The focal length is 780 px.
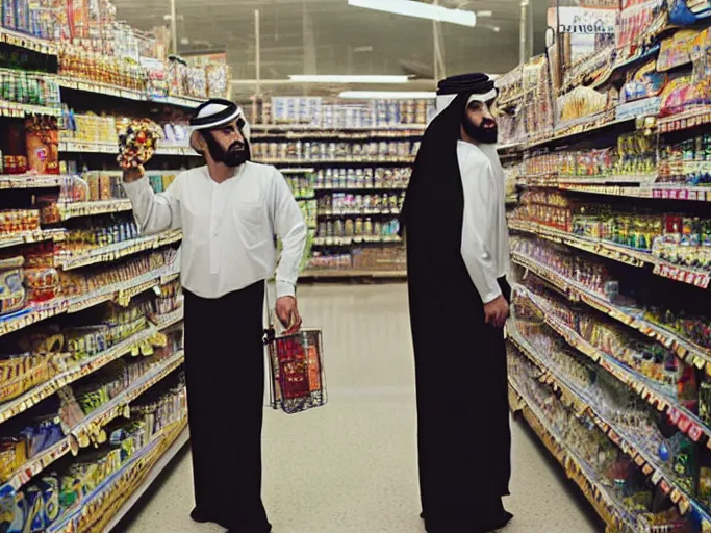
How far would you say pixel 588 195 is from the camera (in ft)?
12.9

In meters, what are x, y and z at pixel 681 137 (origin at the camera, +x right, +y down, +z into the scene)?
(1.24, -0.49, 2.97)

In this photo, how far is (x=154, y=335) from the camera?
3.86 m

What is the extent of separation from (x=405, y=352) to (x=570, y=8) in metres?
3.41

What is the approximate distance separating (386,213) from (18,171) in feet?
27.1

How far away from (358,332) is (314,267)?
328 centimetres

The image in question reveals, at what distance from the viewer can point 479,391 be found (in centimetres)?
314

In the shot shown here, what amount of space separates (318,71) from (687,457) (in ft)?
32.7

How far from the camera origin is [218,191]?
321 centimetres

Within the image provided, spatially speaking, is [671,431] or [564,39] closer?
[671,431]

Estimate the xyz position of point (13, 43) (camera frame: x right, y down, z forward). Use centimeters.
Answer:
(-114, -74, 259)

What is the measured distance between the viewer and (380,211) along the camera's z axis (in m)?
10.6

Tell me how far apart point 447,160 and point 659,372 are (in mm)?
1099

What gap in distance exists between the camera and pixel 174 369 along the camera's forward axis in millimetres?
4383

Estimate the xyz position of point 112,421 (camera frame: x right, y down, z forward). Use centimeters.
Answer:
(-119, 76, 383)

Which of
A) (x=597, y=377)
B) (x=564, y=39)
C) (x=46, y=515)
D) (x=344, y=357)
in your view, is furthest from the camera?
(x=344, y=357)

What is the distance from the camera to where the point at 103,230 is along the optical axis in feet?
11.8

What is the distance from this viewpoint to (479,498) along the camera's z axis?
3191 mm

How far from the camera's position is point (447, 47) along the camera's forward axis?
38.3 ft

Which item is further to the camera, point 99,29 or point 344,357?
point 344,357

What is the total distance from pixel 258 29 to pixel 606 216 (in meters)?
9.10

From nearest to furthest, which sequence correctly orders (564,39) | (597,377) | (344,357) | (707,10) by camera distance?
(707,10), (597,377), (564,39), (344,357)
